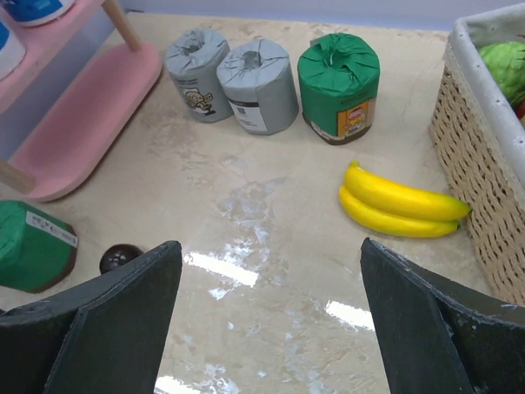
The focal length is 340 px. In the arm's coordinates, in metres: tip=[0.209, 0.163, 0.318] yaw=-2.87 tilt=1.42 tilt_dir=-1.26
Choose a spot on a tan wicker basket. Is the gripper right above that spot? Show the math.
Tan wicker basket: pixel (487, 176)
Where the gripper would land: (327, 349)
Error right in the picture ≈ 0.189 m
Error up in the picture ≈ 0.151 m
Picture right, in the arm's axes = (cos(yaw), sin(yaw)) = (cos(-2.87), sin(-2.87)) = (-0.963, -0.268)
Picture up, in the arm's axes = (-sin(yaw), cos(yaw)) = (0.268, -0.963)
Move = error right * picture right + error up * picture up = 0.189 * (-0.963, -0.268) + 0.151 * (0.268, -0.963) = (-0.142, -0.196) m
New position = tip + move = (0.209, 0.163) + (-0.142, -0.196) = (0.067, -0.033) m
Distance to move = sqrt((-0.142)^2 + (-0.196)^2) = 0.242 m
Lined up (within 0.02 m)? 0.242 >= 0.02, so no
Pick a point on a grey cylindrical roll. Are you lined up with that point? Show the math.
Grey cylindrical roll: pixel (255, 76)
Where the gripper would land: (327, 349)
Error right in the picture ≈ -0.065 m
Error up in the picture ≈ 0.346 m
Picture right, in the arm's axes = (cos(yaw), sin(yaw)) = (cos(-2.87), sin(-2.87)) = (-0.963, -0.268)
Picture up, in the arm's axes = (-sin(yaw), cos(yaw)) = (0.268, -0.963)
Move = error right * picture right + error up * picture up = -0.065 * (-0.963, -0.268) + 0.346 * (0.268, -0.963) = (0.155, -0.316) m
New position = tip + move = (0.209, 0.163) + (0.155, -0.316) = (0.364, -0.153) m
Distance to move = sqrt(0.155^2 + (-0.316)^2) = 0.352 m
Lined up (within 0.02 m)? 0.352 >= 0.02, so no
